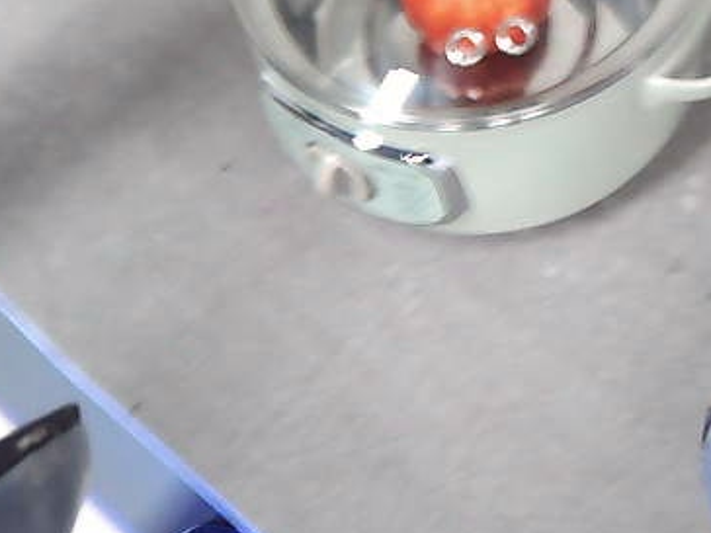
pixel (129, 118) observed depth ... 0.59 metres.
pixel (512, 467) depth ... 0.46 metres.
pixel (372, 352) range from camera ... 0.50 metres.
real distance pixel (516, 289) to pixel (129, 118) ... 0.28 metres.
